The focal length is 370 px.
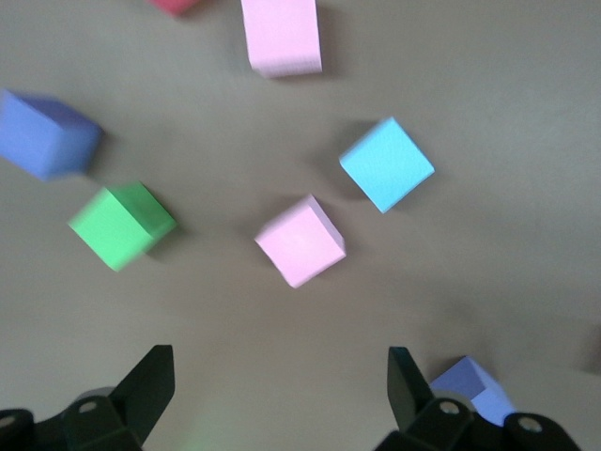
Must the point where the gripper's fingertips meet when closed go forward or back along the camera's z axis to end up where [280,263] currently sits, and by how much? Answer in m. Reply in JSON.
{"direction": "forward", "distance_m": 0.193}

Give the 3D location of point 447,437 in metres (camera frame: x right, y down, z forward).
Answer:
(0.036, 0.052, 0.091)

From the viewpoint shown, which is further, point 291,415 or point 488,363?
point 291,415

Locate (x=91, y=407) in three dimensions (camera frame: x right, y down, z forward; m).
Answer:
(-0.061, 0.051, 0.104)

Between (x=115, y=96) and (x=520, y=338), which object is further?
(x=520, y=338)

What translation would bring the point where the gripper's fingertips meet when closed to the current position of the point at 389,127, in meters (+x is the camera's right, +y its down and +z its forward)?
(0.084, -0.151, 0.150)

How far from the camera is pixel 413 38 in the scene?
1.146ft

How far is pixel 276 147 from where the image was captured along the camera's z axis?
1.270ft

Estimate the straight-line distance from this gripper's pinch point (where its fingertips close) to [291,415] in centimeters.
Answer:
36.5

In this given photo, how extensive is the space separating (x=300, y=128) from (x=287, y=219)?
0.331ft

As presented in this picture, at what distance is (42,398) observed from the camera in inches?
19.81

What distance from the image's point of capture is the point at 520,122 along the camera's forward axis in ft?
1.188

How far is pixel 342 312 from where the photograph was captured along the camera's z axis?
433 millimetres

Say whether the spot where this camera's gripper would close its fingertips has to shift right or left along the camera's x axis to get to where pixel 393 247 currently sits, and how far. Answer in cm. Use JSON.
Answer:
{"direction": "right", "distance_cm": 11.1}

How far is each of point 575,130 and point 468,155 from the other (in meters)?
0.105

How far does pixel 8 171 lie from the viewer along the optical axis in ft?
1.369

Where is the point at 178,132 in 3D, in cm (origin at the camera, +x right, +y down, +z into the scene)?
(-13.4, -10.5, 39.1)

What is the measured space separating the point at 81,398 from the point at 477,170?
0.383 metres

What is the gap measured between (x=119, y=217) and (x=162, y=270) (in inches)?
3.98

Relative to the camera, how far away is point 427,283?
41.5 cm

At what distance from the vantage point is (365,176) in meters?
0.327

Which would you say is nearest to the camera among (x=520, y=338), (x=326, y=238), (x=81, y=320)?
(x=326, y=238)

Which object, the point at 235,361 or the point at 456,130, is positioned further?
the point at 235,361

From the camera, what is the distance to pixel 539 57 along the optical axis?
345 mm

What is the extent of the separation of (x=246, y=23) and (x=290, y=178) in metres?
0.154

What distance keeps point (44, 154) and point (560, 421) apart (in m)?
0.656

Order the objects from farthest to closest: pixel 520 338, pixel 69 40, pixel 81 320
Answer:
pixel 81 320, pixel 520 338, pixel 69 40
